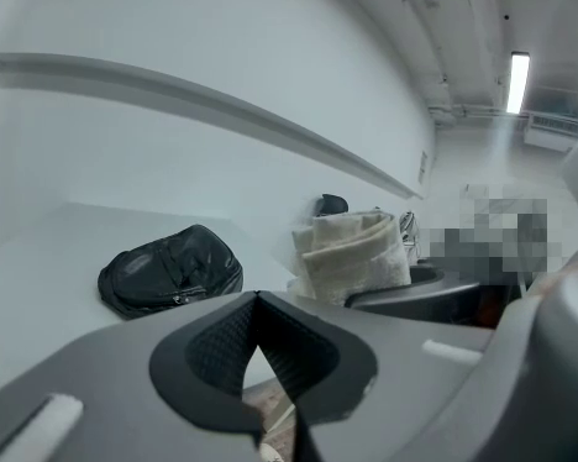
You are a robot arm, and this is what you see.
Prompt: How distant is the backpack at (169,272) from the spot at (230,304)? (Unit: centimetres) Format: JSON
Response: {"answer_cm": 40.3}

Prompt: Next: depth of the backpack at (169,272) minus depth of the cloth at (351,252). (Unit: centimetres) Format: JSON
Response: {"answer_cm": 26.9}

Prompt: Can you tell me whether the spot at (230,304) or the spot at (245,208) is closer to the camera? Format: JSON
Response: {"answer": "spot at (230,304)"}

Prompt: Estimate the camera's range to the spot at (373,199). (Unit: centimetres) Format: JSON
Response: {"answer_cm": 232.5}

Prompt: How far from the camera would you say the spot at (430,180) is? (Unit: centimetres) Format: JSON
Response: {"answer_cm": 362.9}

